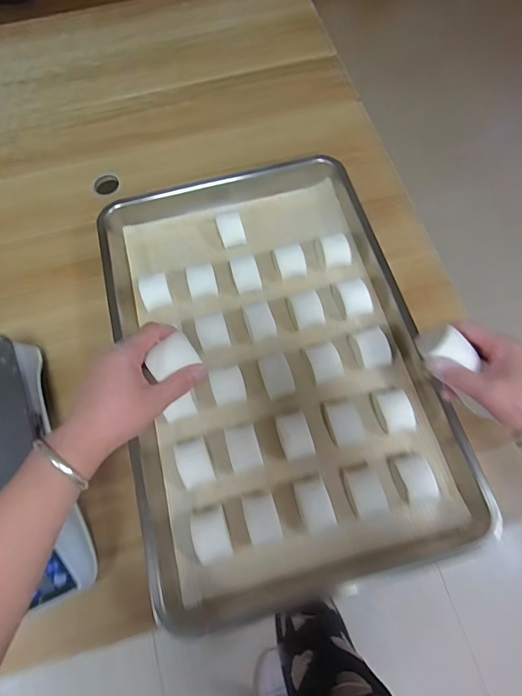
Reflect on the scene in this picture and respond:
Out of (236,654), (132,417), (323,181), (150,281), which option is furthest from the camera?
(236,654)

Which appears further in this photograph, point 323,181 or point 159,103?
point 159,103

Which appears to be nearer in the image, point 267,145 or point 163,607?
point 163,607

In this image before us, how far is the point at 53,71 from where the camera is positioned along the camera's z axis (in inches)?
33.57

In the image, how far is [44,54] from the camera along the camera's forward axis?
2.842 ft

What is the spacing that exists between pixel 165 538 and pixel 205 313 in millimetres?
305

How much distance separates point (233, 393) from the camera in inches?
21.48

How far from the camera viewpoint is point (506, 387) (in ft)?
1.12

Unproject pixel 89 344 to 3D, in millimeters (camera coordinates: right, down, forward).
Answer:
(-260, -6, 625)

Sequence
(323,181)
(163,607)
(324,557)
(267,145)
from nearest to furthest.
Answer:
(163,607), (324,557), (323,181), (267,145)

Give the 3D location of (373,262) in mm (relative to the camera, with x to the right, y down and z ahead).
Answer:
(165, -126, 602)

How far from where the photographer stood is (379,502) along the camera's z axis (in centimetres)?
48.5

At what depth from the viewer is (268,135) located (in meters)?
0.78

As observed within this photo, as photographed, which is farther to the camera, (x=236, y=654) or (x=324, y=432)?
(x=236, y=654)

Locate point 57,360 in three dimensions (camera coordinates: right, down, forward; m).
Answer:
(-0.300, 0.018, 0.604)

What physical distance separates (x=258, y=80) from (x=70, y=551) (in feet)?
2.81

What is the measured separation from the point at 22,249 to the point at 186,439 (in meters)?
0.46

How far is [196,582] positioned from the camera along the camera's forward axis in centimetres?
47.8

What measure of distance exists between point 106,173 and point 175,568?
664 millimetres

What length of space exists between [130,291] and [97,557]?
1.203 ft

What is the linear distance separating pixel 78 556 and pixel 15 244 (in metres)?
0.52

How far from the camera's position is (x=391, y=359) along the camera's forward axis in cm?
56.0

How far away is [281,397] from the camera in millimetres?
546
